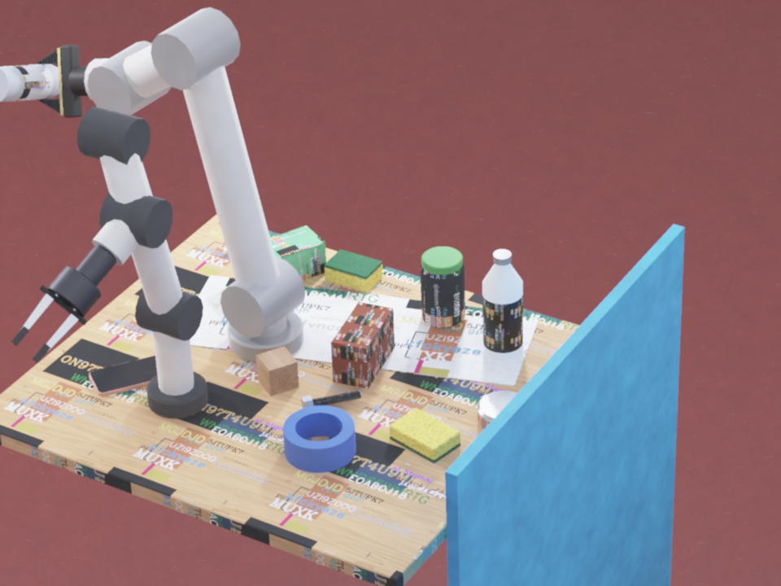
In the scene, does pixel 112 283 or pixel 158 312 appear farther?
pixel 112 283

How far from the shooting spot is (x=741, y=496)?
515.3cm

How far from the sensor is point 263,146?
639.8 centimetres

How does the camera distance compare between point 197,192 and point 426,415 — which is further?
point 197,192

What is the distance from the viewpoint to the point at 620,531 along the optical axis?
13.762 feet

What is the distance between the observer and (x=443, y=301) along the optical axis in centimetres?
424.7

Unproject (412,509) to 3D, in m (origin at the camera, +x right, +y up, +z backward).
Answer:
(0.034, -0.338, -3.882)

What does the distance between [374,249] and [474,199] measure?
325mm

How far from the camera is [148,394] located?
410.4 centimetres

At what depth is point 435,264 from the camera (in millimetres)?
4224

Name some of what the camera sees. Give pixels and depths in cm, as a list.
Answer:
- bottle (28,82): 424.9 cm
- box (363,345): 410.8 cm

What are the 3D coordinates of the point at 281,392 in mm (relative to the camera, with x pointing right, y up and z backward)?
(-182, -166, -4148)

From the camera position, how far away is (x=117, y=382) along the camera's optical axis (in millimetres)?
4175

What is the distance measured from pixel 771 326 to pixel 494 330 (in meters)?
1.639

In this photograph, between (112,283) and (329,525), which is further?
(112,283)

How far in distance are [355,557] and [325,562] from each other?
0.052m

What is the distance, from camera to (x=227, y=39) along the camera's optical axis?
4009mm

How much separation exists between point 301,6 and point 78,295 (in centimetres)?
345.2
